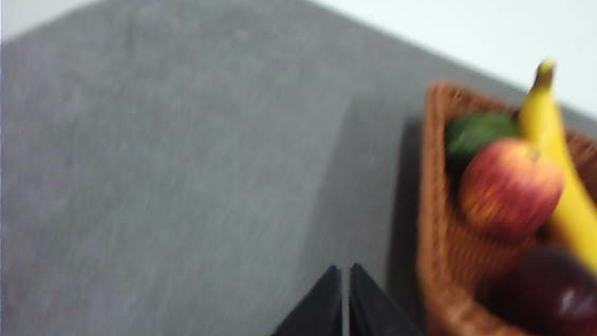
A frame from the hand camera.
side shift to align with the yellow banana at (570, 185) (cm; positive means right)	18.0
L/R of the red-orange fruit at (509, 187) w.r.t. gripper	right
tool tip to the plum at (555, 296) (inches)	7.2
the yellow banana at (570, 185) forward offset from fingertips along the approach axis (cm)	25.4
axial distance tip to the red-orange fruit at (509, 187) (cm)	20.5
